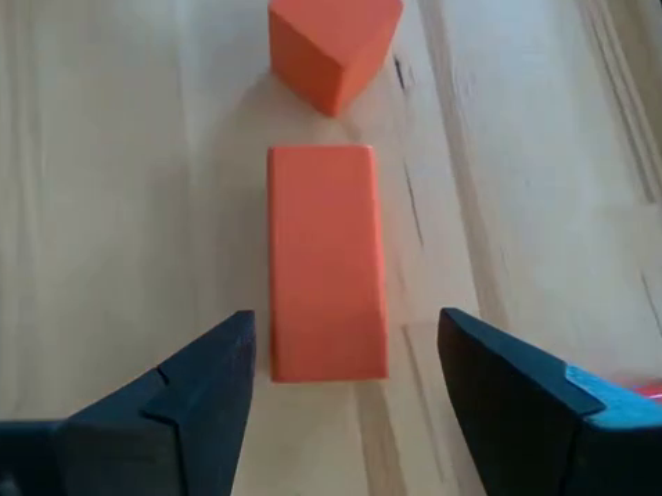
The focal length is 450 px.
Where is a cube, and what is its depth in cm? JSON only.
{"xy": [330, 33], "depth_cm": 12.7}
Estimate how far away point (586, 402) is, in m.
0.062
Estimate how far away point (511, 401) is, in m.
0.074
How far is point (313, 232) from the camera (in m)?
0.115
